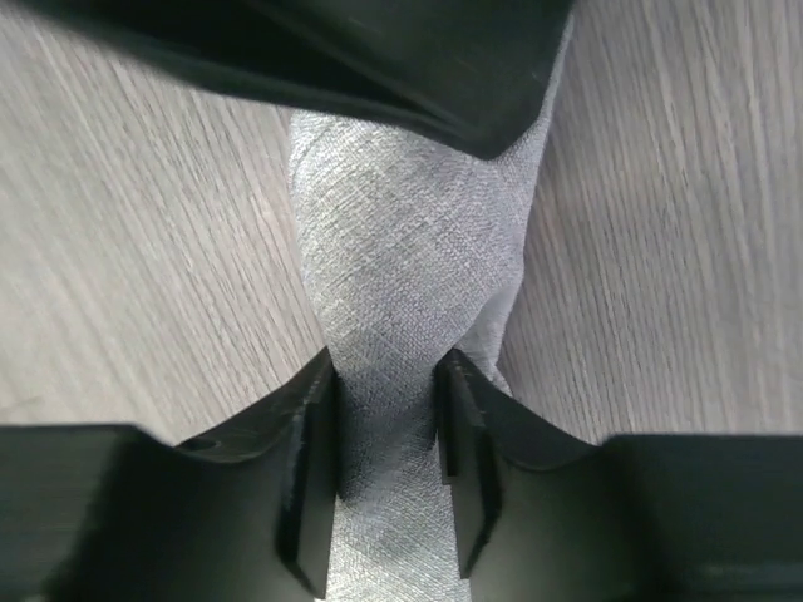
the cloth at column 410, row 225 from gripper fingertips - 2.0 in
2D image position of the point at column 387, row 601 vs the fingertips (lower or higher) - lower
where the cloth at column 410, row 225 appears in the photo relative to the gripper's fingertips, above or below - above
